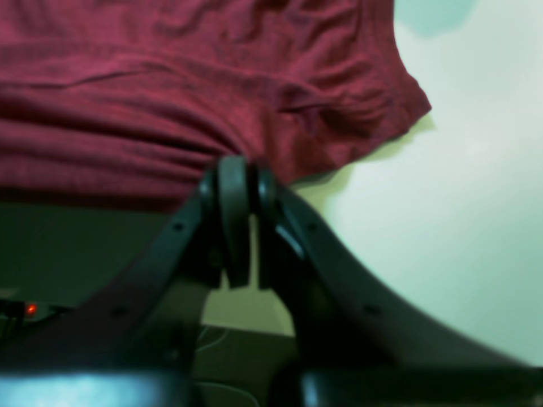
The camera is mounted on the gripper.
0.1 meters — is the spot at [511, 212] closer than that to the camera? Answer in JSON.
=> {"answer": false}
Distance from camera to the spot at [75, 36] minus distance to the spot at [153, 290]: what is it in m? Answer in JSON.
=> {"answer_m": 0.115}
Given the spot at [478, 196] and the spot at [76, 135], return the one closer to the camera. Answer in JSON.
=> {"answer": "spot at [76, 135]"}
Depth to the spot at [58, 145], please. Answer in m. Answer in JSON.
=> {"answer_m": 0.154}
